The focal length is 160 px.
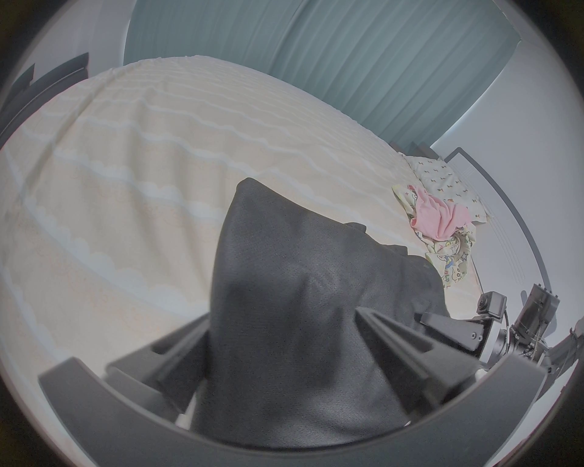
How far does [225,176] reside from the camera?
0.489 ft

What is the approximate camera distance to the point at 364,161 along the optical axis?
0.38m

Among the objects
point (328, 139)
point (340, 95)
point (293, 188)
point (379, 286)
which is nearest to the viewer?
point (379, 286)

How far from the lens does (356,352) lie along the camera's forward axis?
98mm

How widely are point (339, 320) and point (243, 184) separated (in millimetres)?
142

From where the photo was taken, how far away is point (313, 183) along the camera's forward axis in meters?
0.21

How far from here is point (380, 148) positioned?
26.99 inches

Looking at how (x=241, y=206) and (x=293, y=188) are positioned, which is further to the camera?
(x=293, y=188)

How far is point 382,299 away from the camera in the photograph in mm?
129

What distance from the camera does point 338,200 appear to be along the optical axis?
0.714 feet

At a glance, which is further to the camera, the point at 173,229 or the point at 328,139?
the point at 328,139

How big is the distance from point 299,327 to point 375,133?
1.72 metres

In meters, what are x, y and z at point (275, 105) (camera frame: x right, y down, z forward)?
(-0.042, -0.340, 0.346)

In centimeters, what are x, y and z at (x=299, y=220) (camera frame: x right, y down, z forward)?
(0.7, -1.2, 13.7)

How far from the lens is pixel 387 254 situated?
0.16m

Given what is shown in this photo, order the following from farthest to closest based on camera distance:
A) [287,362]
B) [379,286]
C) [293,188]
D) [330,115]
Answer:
[330,115] → [293,188] → [379,286] → [287,362]

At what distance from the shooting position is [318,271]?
11.9cm

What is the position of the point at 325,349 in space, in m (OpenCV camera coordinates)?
(0.023, 0.080, 0.093)

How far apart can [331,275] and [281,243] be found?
4.6 centimetres

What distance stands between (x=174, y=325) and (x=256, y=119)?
0.32 m

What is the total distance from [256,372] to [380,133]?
70.18 inches

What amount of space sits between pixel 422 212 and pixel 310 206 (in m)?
0.33
